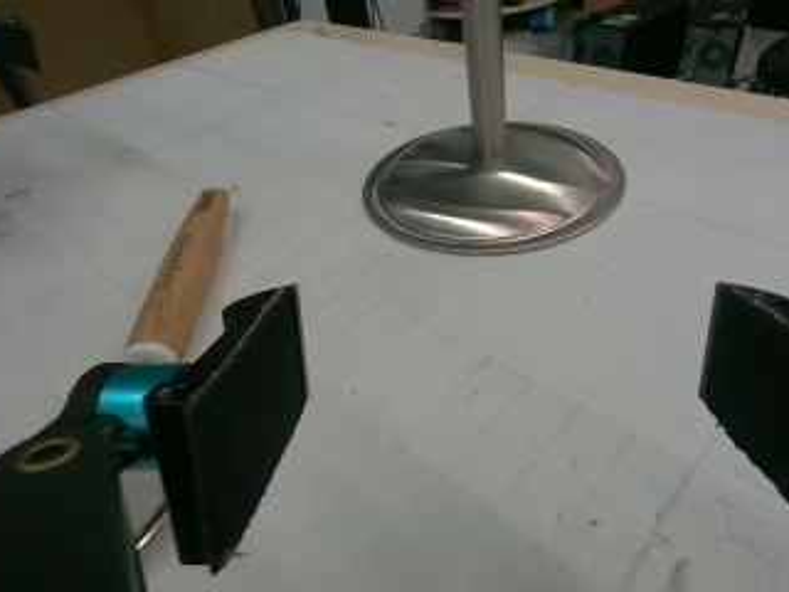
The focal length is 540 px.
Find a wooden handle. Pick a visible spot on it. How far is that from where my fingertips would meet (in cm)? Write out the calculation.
Where the fingertips would meet: pixel (490, 326), depth ≈ 11.2 cm
Wooden handle: pixel (163, 326), depth ≈ 21.2 cm
Forward = object depth - fingertip depth = 21.2 - 11.2 = 10.0 cm
Right of the fingertips ≈ -12.2 cm
Down from the fingertips ≈ 0.6 cm
Distance = sqrt(forward^2 + right^2 + down^2) = sqrt(10.0^2 + (-12.2)^2 + 0.6^2) = 15.8 cm
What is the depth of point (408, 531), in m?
0.156
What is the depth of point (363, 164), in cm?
34.0
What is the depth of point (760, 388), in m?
0.083
